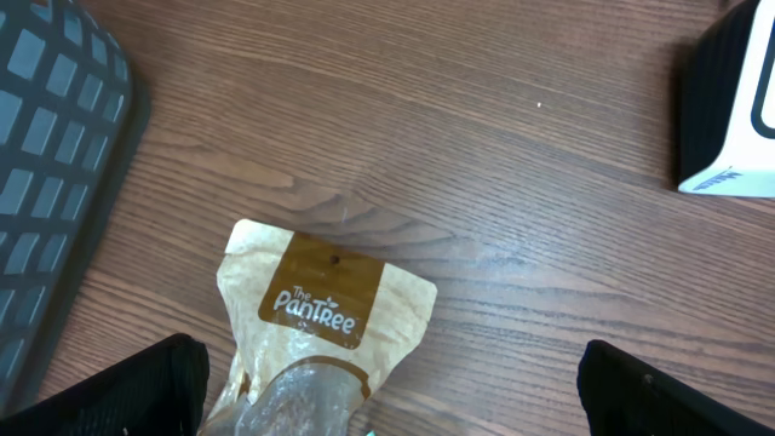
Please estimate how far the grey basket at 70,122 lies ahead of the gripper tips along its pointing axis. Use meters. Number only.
0.166
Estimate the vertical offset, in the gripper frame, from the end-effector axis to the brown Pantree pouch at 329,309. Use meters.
0.091 down
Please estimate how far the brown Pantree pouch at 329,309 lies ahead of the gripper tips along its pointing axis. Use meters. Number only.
0.130
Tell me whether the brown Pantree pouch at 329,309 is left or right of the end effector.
left
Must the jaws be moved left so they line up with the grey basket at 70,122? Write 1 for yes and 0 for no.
1
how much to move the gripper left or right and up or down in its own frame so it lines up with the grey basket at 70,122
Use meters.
0.193 left, then 0.021 up
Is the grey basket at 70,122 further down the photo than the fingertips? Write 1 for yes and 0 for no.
0
